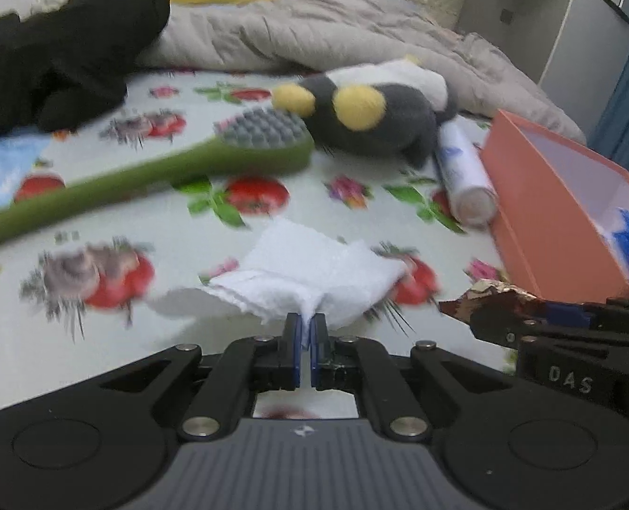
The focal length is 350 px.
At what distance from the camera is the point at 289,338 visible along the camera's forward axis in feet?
0.369

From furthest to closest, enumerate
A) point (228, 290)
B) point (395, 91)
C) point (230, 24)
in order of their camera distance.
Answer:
point (230, 24)
point (395, 91)
point (228, 290)

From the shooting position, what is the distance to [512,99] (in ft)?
2.308

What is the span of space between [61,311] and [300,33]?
61.5 cm

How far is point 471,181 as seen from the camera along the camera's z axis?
373 millimetres

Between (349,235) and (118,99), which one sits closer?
(349,235)

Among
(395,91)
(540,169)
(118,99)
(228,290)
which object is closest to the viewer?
(228,290)

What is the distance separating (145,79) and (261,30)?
0.765 feet

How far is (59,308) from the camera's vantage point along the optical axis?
21.6 cm

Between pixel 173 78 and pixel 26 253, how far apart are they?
0.437 metres

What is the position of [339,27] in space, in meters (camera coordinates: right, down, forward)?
(0.054, -0.471, 0.622)

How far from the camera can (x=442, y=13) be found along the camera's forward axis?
1556 millimetres

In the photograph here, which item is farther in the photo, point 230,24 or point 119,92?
point 230,24

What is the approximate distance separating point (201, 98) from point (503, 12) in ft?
7.001

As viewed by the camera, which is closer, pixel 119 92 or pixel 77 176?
pixel 77 176

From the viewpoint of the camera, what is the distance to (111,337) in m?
0.214

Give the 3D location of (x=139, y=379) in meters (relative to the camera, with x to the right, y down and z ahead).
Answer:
(-0.044, 0.032, 0.078)

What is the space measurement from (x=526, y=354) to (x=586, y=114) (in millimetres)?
2476

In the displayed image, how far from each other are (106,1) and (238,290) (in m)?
0.527

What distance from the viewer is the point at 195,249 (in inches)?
11.45

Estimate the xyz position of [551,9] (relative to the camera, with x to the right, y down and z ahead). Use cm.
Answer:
(134.6, -135.2, 126.8)

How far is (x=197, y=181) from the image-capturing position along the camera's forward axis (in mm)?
357

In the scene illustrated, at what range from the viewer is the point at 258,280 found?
0.168 m
